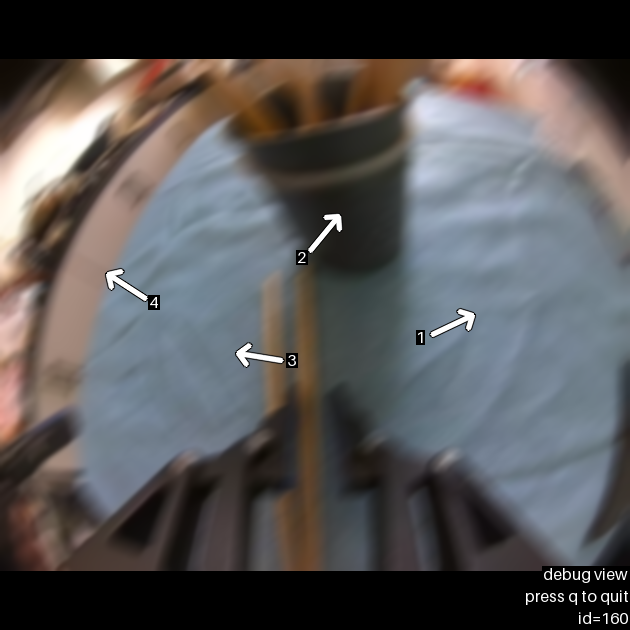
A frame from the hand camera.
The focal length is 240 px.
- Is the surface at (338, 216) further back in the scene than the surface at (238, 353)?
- no
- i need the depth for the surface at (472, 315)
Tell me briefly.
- Maybe 11.5 centimetres.
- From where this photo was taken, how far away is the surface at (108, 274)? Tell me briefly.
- That's 65.3 centimetres.
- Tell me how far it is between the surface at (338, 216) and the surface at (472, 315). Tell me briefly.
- 9.2 centimetres
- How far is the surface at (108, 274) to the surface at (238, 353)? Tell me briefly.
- The distance is about 89.9 centimetres.
